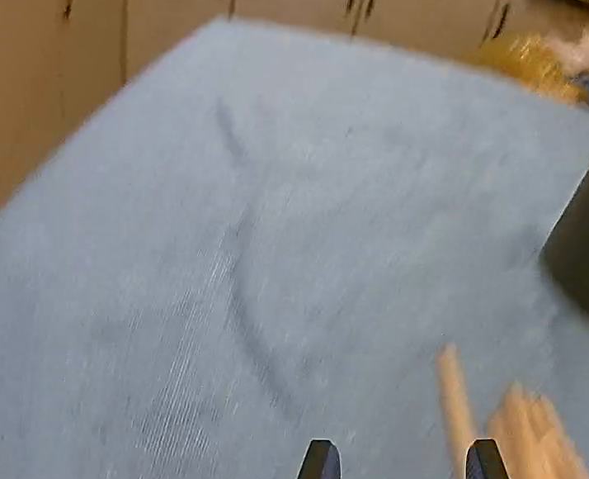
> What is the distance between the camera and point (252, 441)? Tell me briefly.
Estimated at 17.0 centimeters.
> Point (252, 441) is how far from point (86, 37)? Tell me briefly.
Straight line: 139.5 centimeters.
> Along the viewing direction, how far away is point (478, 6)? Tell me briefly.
Approximately 126.7 centimeters.
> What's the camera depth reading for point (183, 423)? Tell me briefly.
Point (183, 423) sits about 17.3 centimeters away.
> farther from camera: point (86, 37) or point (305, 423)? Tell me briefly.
Looks like point (86, 37).
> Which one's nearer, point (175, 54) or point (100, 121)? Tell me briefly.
Point (100, 121) is in front.
